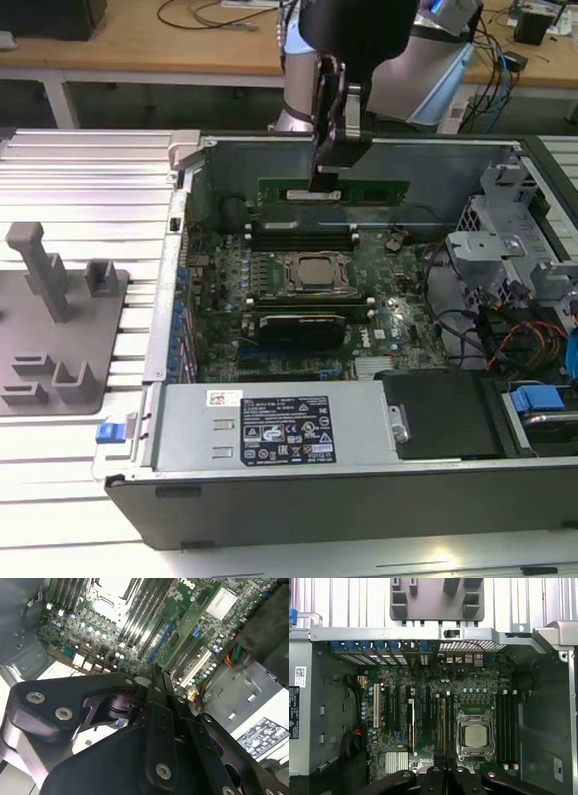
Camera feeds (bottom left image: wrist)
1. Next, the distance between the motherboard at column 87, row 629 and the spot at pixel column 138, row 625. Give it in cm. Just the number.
9.2
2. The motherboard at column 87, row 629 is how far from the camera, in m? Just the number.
0.348
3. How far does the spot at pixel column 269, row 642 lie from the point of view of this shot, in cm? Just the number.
24.6
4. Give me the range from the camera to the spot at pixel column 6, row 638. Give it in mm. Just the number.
267
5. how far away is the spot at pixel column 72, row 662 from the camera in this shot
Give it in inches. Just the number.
13.9
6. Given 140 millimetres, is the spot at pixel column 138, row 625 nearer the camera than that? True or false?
false
